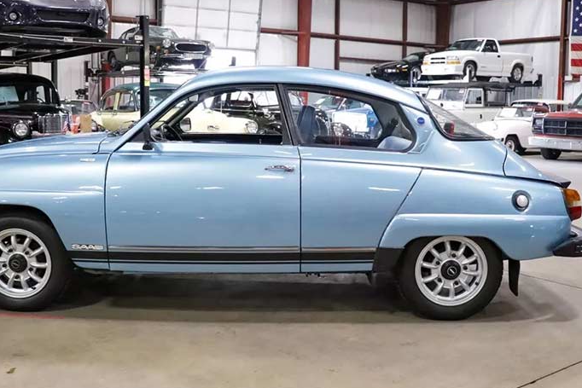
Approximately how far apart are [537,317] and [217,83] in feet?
8.83

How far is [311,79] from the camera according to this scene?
428 cm

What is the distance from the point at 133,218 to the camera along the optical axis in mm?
4029

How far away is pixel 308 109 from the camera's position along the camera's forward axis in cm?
431

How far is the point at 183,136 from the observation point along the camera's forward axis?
467cm

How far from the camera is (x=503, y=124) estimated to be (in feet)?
59.4

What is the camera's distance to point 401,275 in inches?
168

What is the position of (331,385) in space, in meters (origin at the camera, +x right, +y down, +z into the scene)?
(0.21, 0.98, 3.35)

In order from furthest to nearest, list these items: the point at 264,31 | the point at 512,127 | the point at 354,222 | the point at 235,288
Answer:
1. the point at 264,31
2. the point at 512,127
3. the point at 235,288
4. the point at 354,222

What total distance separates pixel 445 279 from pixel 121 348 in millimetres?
2108

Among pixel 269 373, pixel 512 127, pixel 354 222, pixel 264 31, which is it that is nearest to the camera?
pixel 269 373

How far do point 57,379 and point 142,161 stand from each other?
1.41m

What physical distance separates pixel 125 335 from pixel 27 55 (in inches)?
292

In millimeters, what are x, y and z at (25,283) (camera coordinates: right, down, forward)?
(-1791, 604, 4288)

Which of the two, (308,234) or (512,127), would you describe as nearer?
(308,234)

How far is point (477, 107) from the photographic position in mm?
19128

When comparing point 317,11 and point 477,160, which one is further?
point 317,11

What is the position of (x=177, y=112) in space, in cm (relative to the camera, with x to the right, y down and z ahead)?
(-78, -57, 444)

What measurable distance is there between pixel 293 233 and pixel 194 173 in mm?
731

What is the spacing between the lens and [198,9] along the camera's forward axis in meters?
21.6

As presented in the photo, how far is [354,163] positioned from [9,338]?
2373mm

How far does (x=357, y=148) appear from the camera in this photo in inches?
165

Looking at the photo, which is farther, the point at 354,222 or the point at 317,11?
the point at 317,11
